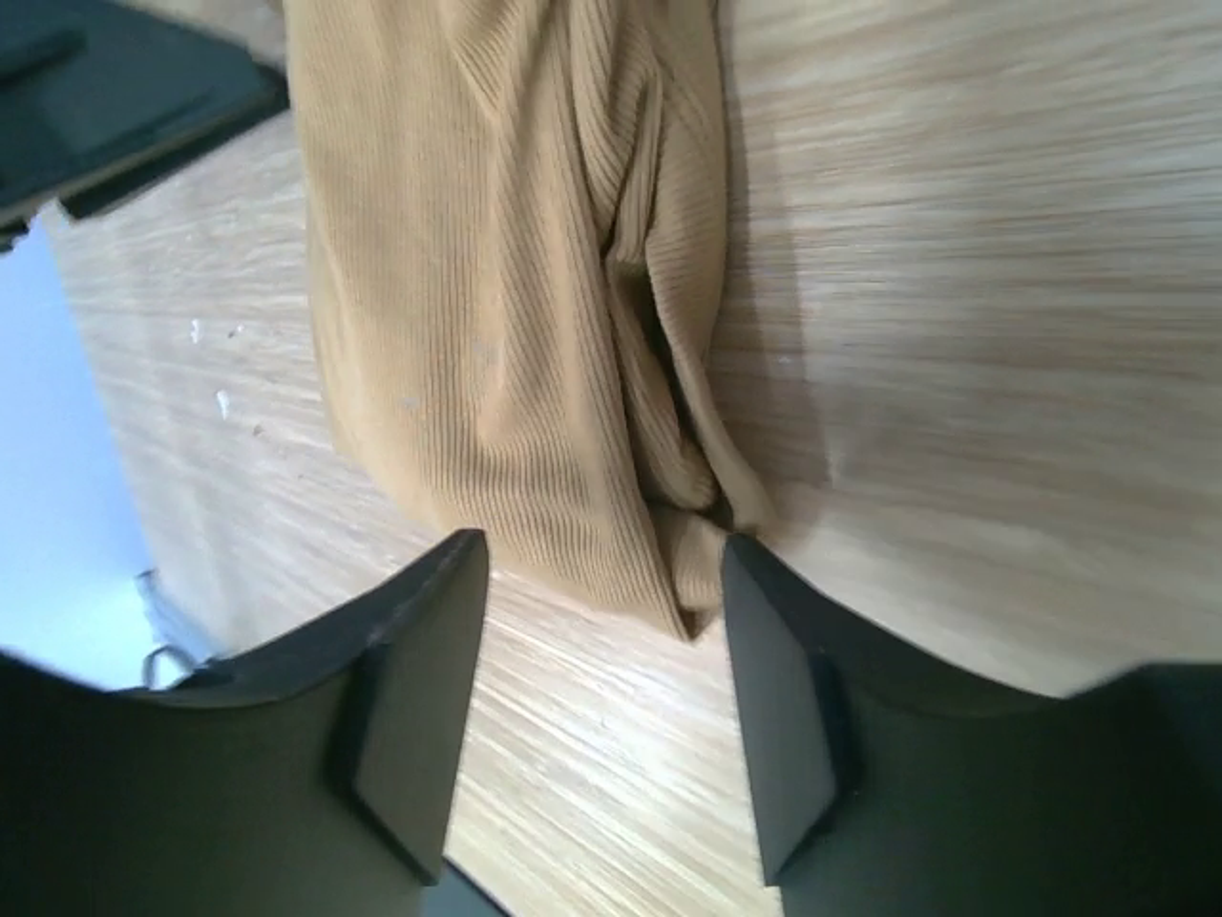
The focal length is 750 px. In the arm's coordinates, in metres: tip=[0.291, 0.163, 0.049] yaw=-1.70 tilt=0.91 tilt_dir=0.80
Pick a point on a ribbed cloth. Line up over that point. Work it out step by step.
Ribbed cloth: pixel (516, 157)
Where the gripper would land: (652, 524)
Offset right in the image ≈ -0.026 m
Offset up in the image ≈ 0.072 m
Image right, in the arm's axes = (cos(yaw), sin(yaw)) = (cos(-1.70), sin(-1.70)) = (-0.129, -0.992)
Image up, in the arm's axes = (-sin(yaw), cos(yaw)) = (0.992, -0.129)
Move = offset right × image right + offset up × image up = -0.026 × (-0.129, -0.992) + 0.072 × (0.992, -0.129) = (0.075, 0.017) m
Goal = tip + move = (0.291, 0.163) + (0.075, 0.017) = (0.366, 0.180) m
Distance to move = √(0.075² + 0.017²) = 0.077 m
Lined up before moving (within 0.02 m)? 0.077 ≥ 0.02, so no
